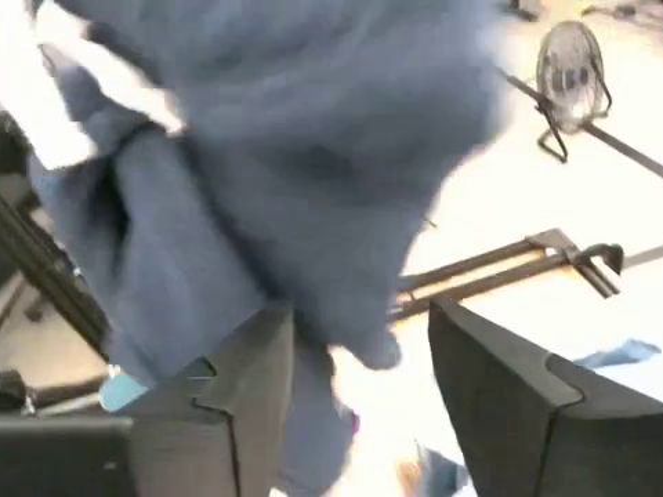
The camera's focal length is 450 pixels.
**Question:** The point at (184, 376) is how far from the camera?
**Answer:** 0.2 feet.

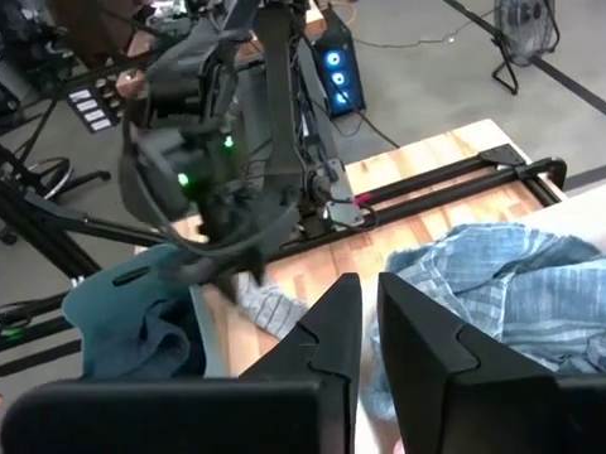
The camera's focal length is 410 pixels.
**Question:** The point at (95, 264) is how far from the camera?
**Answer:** 2.2 feet.

